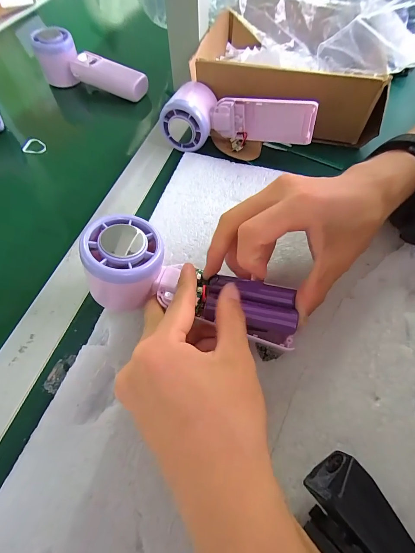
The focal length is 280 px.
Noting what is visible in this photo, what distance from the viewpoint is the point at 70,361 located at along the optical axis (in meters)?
0.218

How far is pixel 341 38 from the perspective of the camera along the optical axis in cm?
28.6

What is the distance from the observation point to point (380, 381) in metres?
0.198

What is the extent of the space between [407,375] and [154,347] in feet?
0.604

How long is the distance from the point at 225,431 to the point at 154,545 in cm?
9.4

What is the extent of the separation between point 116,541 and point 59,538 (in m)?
0.032

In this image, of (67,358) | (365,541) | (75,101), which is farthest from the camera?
(75,101)

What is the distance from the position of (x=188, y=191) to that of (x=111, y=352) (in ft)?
0.576

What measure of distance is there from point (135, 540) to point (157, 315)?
0.423 feet

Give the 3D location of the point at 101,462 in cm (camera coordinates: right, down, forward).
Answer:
(-6.8, 11.8, 17.6)

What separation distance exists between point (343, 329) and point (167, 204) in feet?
0.650

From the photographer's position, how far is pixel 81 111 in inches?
18.04

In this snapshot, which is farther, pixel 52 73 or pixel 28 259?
pixel 28 259

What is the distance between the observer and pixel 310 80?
0.288 metres

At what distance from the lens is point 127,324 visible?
0.219 m

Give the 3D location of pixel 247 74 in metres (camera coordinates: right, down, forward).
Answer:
(0.042, -0.214, 0.294)

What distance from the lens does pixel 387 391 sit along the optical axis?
19.5cm

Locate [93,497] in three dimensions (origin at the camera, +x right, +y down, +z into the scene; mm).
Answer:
(-69, 134, 168)

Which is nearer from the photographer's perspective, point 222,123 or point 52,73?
point 222,123

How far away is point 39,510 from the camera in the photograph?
0.163 meters

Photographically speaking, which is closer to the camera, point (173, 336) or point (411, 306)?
point (173, 336)

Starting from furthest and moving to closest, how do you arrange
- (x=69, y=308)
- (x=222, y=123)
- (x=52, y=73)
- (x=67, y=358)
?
(x=52, y=73)
(x=222, y=123)
(x=69, y=308)
(x=67, y=358)

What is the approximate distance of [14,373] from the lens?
214 millimetres
